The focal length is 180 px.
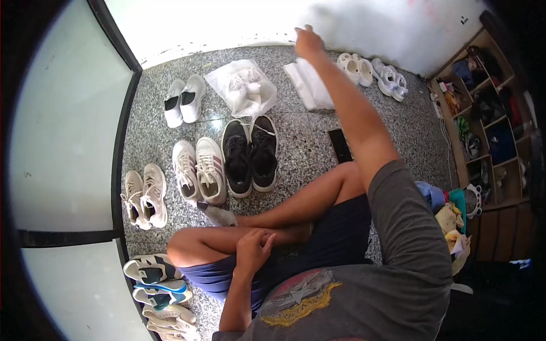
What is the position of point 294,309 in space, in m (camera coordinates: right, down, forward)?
(0.037, 0.271, 0.262)

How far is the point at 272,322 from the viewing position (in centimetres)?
24.5

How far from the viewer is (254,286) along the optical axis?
0.471m

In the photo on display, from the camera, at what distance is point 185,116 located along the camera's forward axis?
63.2cm

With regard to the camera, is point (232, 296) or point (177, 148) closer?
point (232, 296)

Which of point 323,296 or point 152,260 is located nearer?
point 323,296

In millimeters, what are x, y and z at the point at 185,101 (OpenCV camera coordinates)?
(-391, -304, 634)

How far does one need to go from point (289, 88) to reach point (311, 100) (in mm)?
127

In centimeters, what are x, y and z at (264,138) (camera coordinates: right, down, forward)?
(-4.1, -11.9, 61.7)

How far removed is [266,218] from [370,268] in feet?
1.286

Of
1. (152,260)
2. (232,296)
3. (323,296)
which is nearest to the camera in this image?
(323,296)

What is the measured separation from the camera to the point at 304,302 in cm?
26.7

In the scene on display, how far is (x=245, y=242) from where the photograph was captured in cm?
42.5

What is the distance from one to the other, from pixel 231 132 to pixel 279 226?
0.377 metres

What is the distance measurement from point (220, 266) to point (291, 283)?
0.196 meters

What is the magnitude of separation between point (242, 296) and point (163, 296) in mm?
404

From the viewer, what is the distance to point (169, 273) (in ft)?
1.633

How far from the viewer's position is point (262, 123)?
65.0cm

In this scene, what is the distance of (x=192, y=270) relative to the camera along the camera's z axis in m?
0.383

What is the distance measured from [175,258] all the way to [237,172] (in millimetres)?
341

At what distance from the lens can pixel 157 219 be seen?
523 mm

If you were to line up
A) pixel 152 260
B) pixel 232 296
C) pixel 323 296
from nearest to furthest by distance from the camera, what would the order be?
1. pixel 323 296
2. pixel 232 296
3. pixel 152 260

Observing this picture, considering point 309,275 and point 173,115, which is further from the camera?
point 173,115
